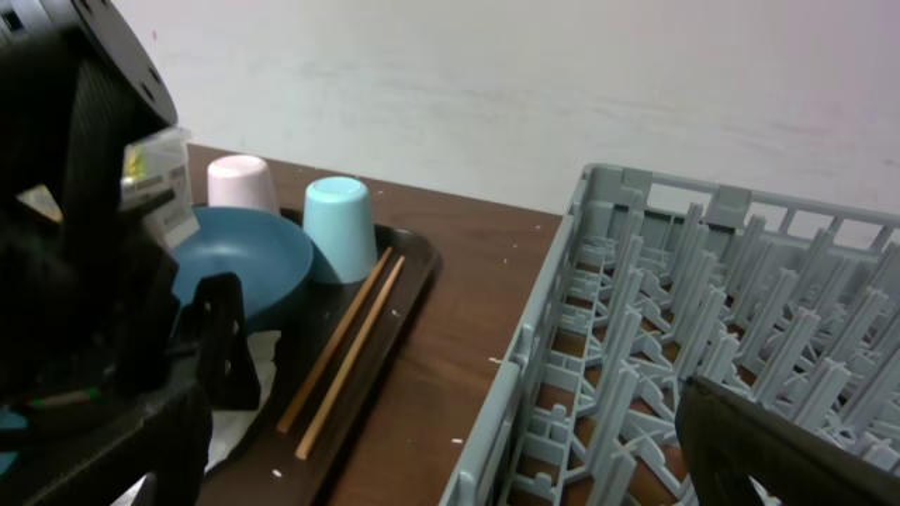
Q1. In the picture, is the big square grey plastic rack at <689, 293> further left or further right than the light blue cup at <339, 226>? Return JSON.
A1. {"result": "right"}

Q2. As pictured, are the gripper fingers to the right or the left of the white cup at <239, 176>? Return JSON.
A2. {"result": "right"}

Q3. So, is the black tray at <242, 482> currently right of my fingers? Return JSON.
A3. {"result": false}

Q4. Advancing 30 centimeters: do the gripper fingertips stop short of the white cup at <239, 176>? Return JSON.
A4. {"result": true}

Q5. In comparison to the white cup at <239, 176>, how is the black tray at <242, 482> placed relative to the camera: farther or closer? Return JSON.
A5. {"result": "closer"}

